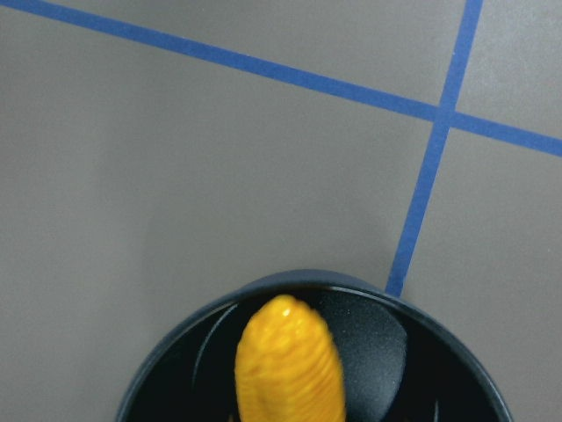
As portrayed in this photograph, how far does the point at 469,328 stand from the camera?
0.807 feet

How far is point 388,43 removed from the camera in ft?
0.826

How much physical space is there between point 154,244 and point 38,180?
89 millimetres

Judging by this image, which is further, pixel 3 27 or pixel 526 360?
pixel 3 27

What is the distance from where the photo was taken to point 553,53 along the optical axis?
245 mm

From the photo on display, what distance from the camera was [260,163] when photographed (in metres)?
0.256

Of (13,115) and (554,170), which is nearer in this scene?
(554,170)

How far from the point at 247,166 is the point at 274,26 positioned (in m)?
0.090

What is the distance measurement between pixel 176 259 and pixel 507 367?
0.214 meters

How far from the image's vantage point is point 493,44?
24.8 cm

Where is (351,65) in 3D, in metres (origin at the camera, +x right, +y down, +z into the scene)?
(0.044, -0.090, 0.253)

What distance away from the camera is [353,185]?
25.2cm

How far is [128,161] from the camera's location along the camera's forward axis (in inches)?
10.30

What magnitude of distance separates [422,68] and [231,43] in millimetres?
121

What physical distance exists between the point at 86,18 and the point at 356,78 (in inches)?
7.13

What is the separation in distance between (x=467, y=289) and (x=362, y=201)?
3.27 inches

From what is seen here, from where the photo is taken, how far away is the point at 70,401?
26.0 centimetres

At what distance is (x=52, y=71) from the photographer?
0.266 m

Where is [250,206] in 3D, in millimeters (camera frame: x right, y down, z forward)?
(-19, -2, 256)

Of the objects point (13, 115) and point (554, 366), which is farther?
point (13, 115)

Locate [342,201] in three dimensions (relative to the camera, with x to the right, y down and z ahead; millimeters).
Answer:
(38, -5, 252)
